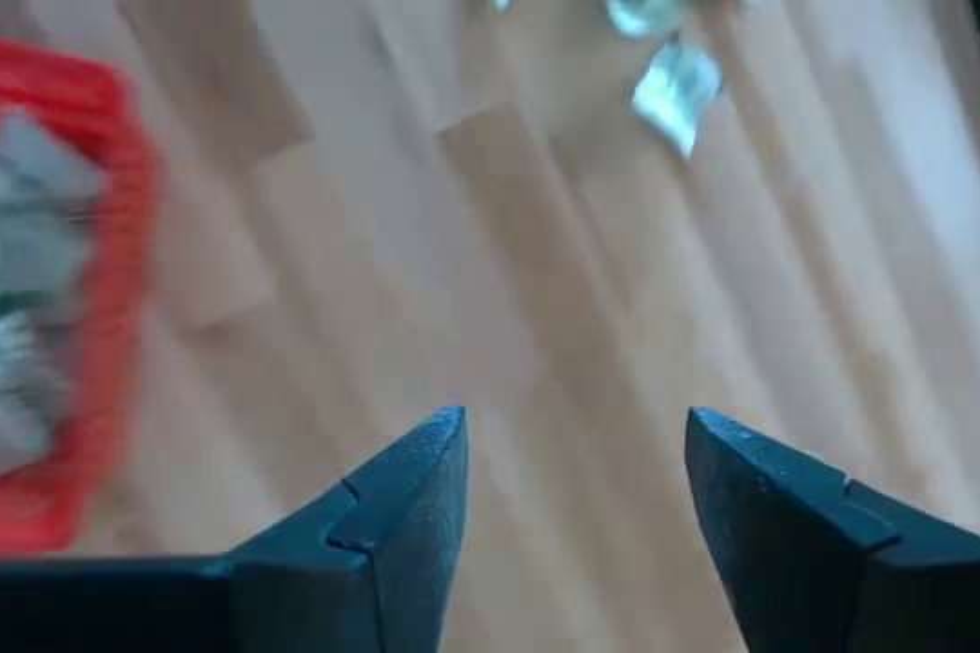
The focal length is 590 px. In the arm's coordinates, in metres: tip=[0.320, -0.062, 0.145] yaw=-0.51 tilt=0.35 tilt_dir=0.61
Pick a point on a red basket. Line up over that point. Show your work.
Red basket: pixel (13, 514)
Where the gripper would land: (495, 356)
Error right in the picture: about -0.166 m
Error up in the picture: about -0.046 m
Picture right, in the arm's axes = (cos(yaw), sin(yaw)) = (cos(-0.51), sin(-0.51)) = (0.873, -0.488)
Picture up, in the arm's axes = (-sin(yaw), cos(yaw)) = (0.488, 0.873)
Move = error right * picture right + error up * picture up = -0.166 * (0.873, -0.488) + (-0.046) * (0.488, 0.873) = (-0.167, 0.041) m
Target = tip + move = (0.320, -0.062) + (-0.167, 0.041) = (0.153, -0.021) m
Length of the move = sqrt((-0.167)^2 + 0.041^2) = 0.172 m
Lined up before the move (within 0.02 m)? 0.172 >= 0.02, so no
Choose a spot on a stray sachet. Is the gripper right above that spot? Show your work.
Stray sachet: pixel (683, 80)
Where the gripper would land: (495, 356)
Error right in the picture: about 0.085 m
Error up in the picture: about 0.125 m
Picture right, in the arm's axes = (cos(yaw), sin(yaw)) = (cos(-0.51), sin(-0.51)) = (0.873, -0.488)
Picture up, in the arm's axes = (-sin(yaw), cos(yaw)) = (0.488, 0.873)
Move = error right * picture right + error up * picture up = 0.085 * (0.873, -0.488) + 0.125 * (0.488, 0.873) = (0.135, 0.068) m
Target = tip + move = (0.320, -0.062) + (0.135, 0.068) = (0.455, 0.006) m
Length of the move = sqrt(0.135^2 + 0.068^2) = 0.151 m
Lined up (within 0.02 m)? 0.151 >= 0.02, so no
